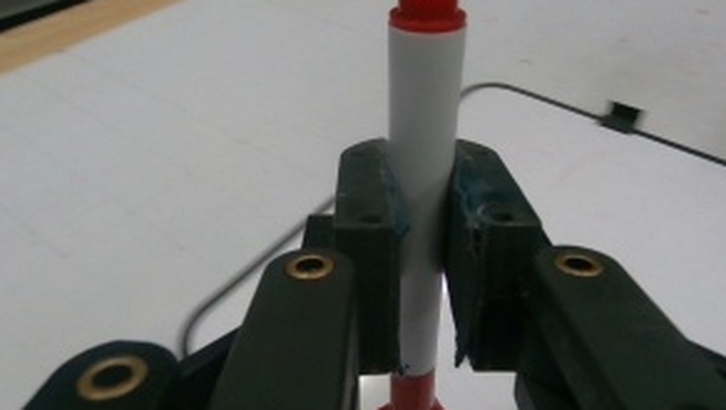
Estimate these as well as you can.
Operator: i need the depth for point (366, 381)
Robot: 15.9 centimetres
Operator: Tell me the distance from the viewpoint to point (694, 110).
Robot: 26.5 centimetres
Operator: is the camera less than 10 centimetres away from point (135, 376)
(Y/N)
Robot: Y
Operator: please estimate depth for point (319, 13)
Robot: 35.6 centimetres
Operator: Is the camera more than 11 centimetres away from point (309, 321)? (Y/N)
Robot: N
